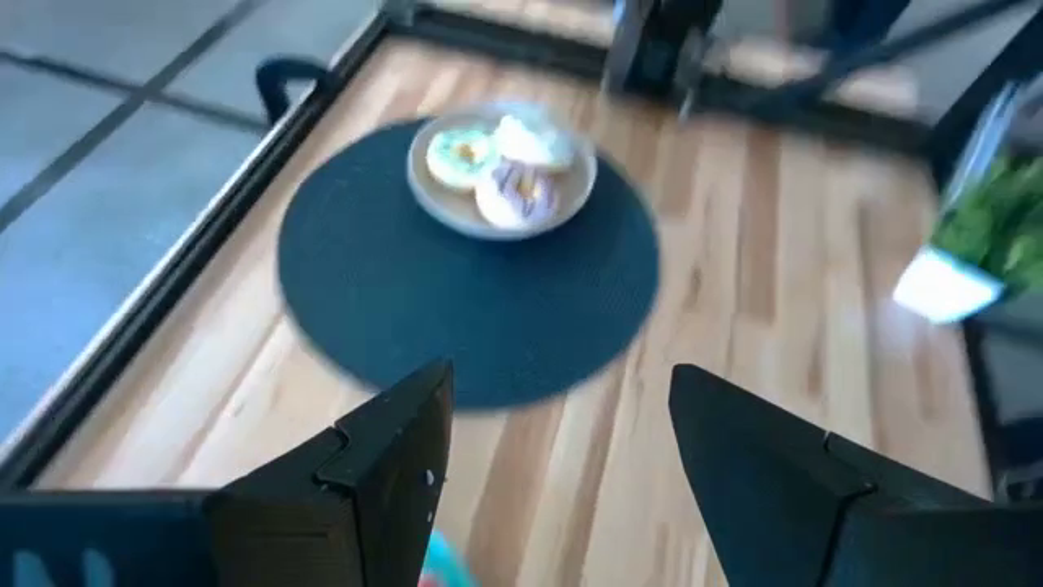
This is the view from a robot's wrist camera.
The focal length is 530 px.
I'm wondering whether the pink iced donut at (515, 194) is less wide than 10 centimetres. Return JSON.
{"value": true}
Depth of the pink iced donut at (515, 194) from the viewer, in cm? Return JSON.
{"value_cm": 51.7}
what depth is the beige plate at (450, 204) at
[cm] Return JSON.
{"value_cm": 53.8}
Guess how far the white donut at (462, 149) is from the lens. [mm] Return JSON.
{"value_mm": 565}
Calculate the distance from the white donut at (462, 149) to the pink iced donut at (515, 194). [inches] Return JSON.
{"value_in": 3.8}
